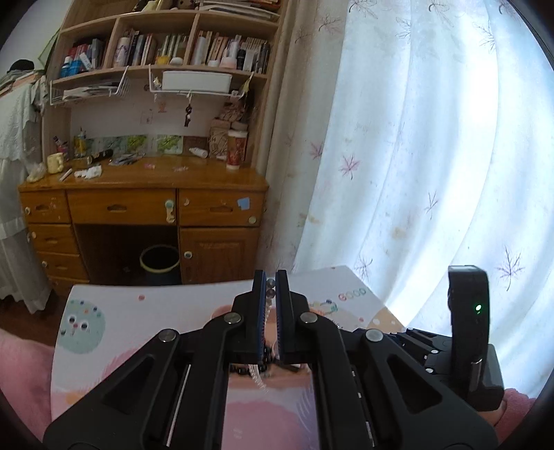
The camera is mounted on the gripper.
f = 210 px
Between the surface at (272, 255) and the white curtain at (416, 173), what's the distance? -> roughly 622 mm
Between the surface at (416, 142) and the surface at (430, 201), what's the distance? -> roughly 125 mm
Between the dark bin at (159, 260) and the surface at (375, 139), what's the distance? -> roughly 1159 mm
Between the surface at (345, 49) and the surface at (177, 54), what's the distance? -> roughly 780 mm
